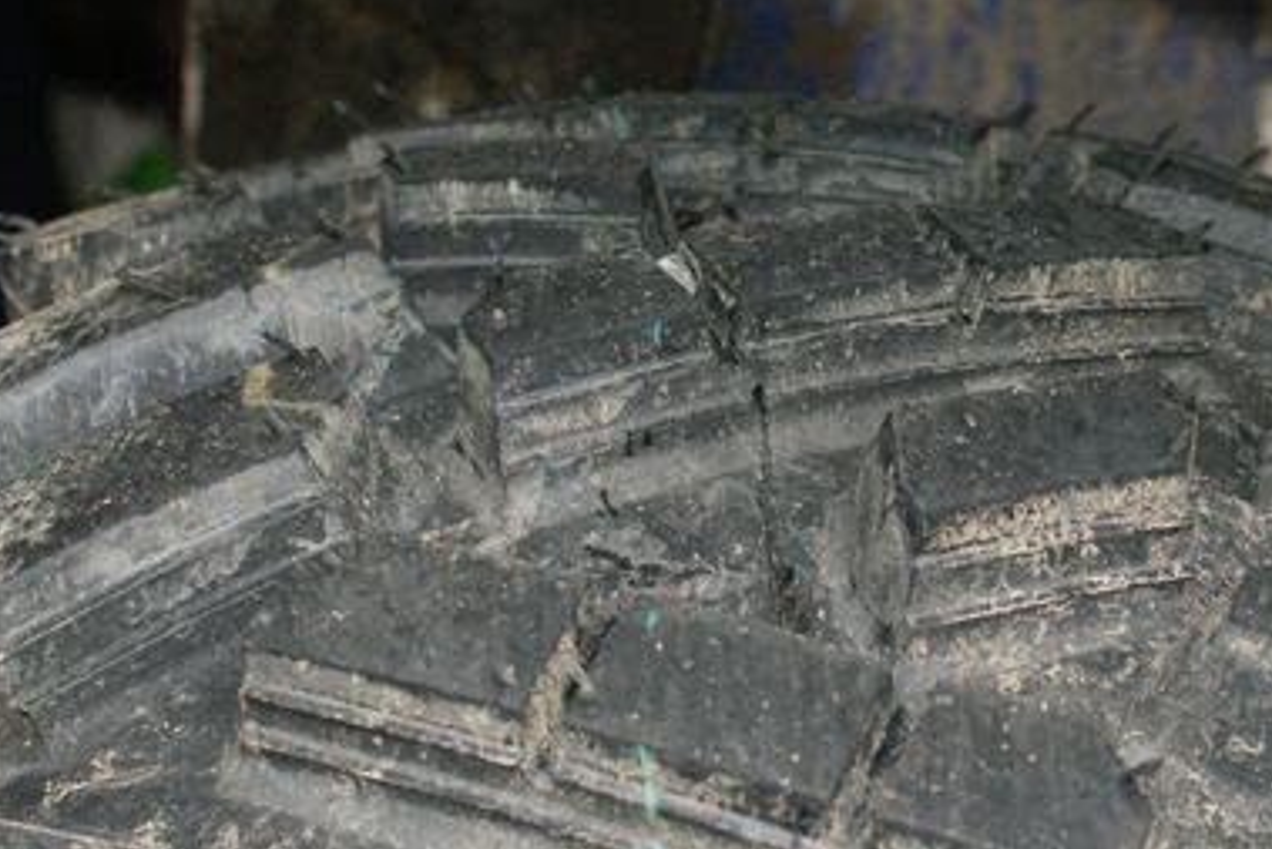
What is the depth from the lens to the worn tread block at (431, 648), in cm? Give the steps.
Opposite edges: (250, 643), (577, 669)
Actual size parallel to the image plane: about 4.6 cm
Apparent size = sqrt((577 - 250)^2 + (669 - 643)^2) = 328 px
Focal length: about 3210 px
Distance from the camera = focal length * actual size / apparent size = 3210 * 4.6 / 328 = 45.0 cm
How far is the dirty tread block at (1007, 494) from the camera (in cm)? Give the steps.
Opposite edges: (856, 538), (1195, 458)
Actual size parallel to the image plane: about 5.2 cm
Apparent size = sqrt((1195 - 856)^2 + (538 - 458)^2) = 348 px
Distance from the camera = focal length * actual size / apparent size = 3210 * 5.2 / 348 = 48.0 cm
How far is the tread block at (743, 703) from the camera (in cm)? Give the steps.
Opposite edges: (577, 687), (868, 758)
Actual size parallel to the image plane: about 4.1 cm
Apparent size = sqrt((868 - 577)^2 + (758 - 687)^2) = 300 px
Distance from the camera = focal length * actual size / apparent size = 3210 * 4.1 / 300 = 43.9 cm
